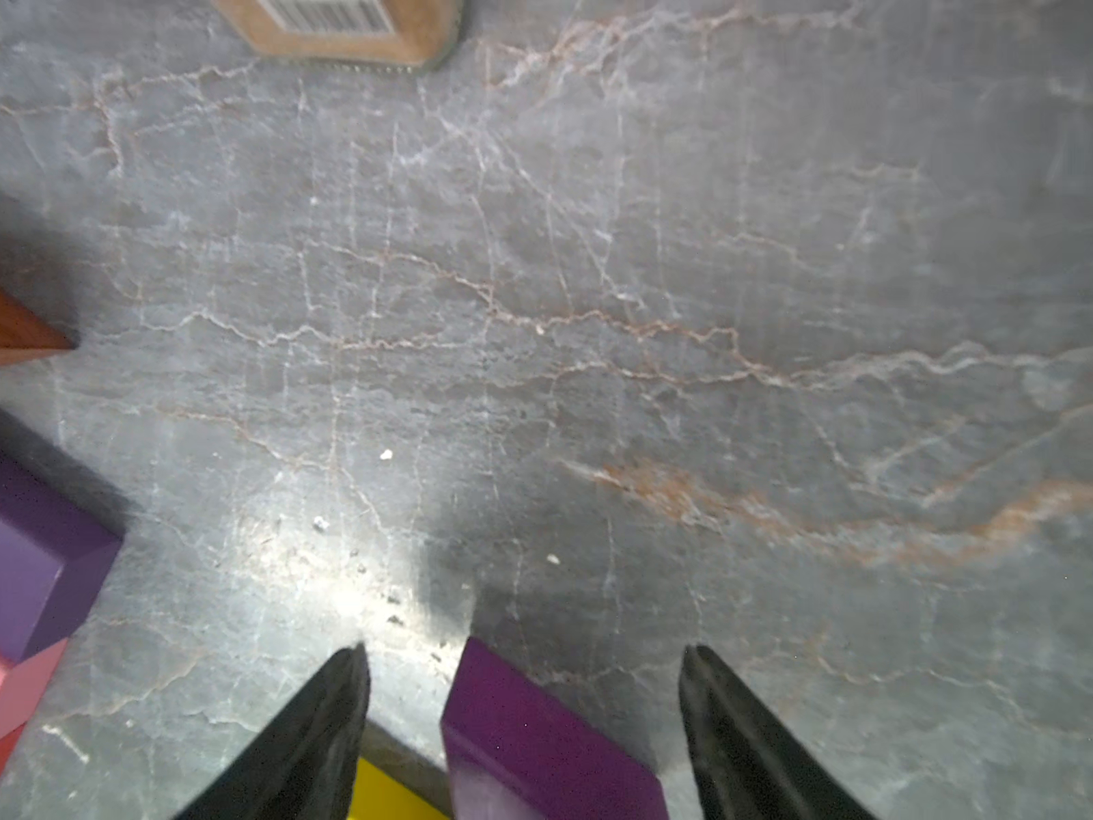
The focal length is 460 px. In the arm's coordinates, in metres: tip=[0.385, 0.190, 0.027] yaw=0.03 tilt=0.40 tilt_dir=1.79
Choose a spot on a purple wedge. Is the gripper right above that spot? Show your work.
Purple wedge: pixel (535, 732)
Spot straight below the gripper: (533, 623)
Gap right in the picture ~ 0.002 m
Gap up in the picture ~ -0.016 m
Picture right, in the arm's axes = (cos(yaw), sin(yaw)) = (cos(0.03), sin(0.03)) = (1.000, 0.030)
Picture up, in the arm's axes = (-sin(yaw), cos(yaw)) = (-0.030, 1.000)
Move = gap right * picture right + gap up * picture up = 0.002 * (1.000, 0.030) + (-0.016) * (-0.030, 1.000) = (0.002, -0.016) m
Target = tip + move = (0.385, 0.190) + (0.002, -0.016) = (0.387, 0.174) m
Length of the move = sqrt(0.002**2 + (-0.016)**2) = 0.016 m
Lined up (within 0.02 m)? 0.016 < 0.02, so yes
